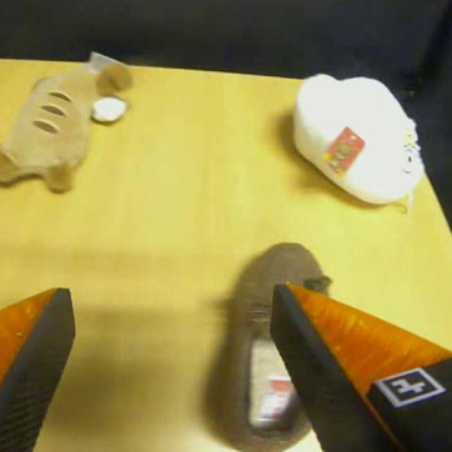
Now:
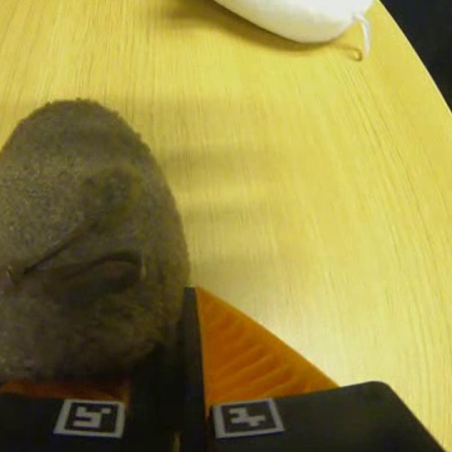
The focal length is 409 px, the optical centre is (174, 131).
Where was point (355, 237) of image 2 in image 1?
[393, 309]
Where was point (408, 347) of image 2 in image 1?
hidden
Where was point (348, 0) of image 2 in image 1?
[404, 186]
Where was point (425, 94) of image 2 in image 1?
[440, 233]
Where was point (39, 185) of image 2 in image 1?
[281, 282]
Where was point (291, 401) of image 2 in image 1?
on the gripper
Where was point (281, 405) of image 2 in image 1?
on the gripper
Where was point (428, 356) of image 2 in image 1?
hidden
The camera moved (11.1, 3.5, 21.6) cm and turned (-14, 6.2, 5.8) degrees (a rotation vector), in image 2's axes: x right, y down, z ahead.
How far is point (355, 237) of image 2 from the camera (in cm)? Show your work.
Match in image 1: (393, 309)
Lens distortion: too large to triangulate
Depth by eye ≈ 18.8 cm
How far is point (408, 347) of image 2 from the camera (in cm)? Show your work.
Match in image 1: hidden, so can't triangulate
Depth by eye ≈ 14.8 cm
